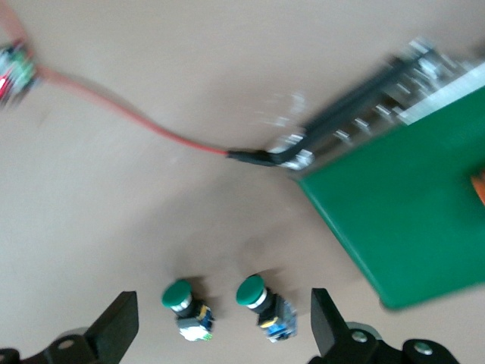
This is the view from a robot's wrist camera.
In reality, the green-capped button @ column 250, row 291 is 38 millimetres wide.
